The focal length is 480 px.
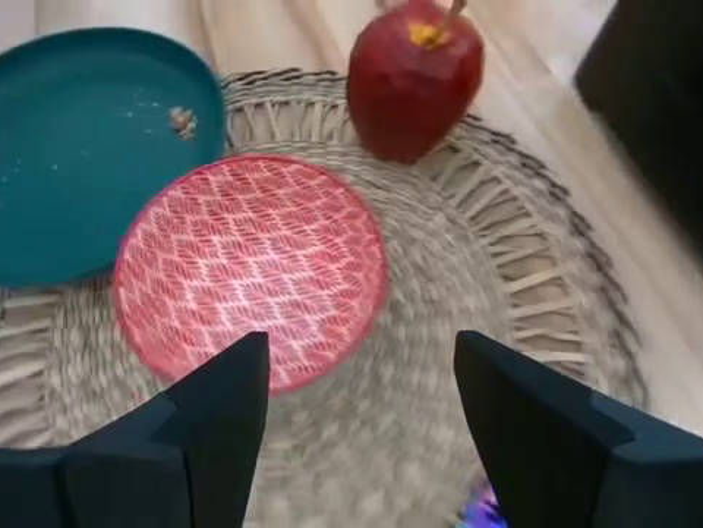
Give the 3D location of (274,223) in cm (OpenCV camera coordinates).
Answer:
(-3.7, -1.9, 22.6)

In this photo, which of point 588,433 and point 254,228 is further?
point 254,228

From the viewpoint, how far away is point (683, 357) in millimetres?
258

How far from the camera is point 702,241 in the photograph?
0.848 ft

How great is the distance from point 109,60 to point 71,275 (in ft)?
0.538

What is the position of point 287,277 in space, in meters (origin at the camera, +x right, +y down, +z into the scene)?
(-0.029, 0.006, 0.215)

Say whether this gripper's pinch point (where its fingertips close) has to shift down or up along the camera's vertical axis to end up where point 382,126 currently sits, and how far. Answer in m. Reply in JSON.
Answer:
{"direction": "up", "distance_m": 0.095}

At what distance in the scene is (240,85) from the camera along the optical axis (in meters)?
0.337

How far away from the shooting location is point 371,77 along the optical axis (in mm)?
246

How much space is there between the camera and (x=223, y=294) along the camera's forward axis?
0.210 meters

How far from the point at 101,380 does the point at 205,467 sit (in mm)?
211

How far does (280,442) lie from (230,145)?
0.640 ft

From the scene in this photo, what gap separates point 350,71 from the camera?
25.7cm

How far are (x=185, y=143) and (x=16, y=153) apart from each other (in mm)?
111

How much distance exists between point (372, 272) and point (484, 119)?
0.596ft

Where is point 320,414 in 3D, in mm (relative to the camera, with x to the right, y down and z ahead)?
(-16, 74, 232)

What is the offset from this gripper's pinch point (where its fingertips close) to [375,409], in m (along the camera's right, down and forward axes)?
(0.007, 0.052, 0.125)

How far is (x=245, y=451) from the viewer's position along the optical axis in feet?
0.270

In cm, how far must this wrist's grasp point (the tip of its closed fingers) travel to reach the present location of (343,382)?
13.7

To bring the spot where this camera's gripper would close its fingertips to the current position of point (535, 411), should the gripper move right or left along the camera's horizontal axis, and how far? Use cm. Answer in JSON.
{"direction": "right", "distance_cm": 2.4}

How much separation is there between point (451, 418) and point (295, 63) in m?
0.274

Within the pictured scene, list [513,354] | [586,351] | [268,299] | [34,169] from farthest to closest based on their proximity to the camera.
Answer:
[34,169], [586,351], [268,299], [513,354]

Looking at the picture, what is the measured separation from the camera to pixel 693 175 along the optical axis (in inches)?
9.94

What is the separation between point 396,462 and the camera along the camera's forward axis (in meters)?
0.223

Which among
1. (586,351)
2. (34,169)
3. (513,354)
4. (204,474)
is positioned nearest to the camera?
(204,474)

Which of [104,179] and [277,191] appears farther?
[104,179]

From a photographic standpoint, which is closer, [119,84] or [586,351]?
[586,351]
